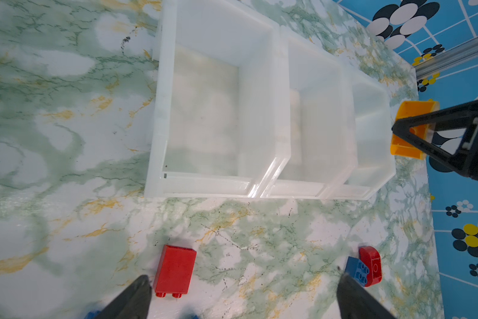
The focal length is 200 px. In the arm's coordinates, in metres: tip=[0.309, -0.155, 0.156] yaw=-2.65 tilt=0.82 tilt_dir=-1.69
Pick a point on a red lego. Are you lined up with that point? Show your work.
Red lego: at (177, 260)
Where the gripper would land, going straight down: (170, 243)
Error right in the image ≈ 0.005 m
Error up in the image ≈ -0.015 m
Image right, in the arm's axes = (cos(yaw), sin(yaw)) = (cos(-2.65), sin(-2.65)) = (-0.882, -0.472)
Image up, in the arm's axes = (-sin(yaw), cos(yaw)) = (0.472, -0.882)
Move = error right × image right + error up × image up = 0.005 × (-0.882, -0.472) + (-0.015) × (0.472, -0.882) = (-0.011, 0.011) m
Goal = tip + move = (0.309, -0.155) + (-0.011, 0.011) = (0.298, -0.144) m
Distance to move = √((-0.011)² + 0.011²) = 0.016 m
Lined up (within 0.02 m)? 0.016 < 0.02, so yes
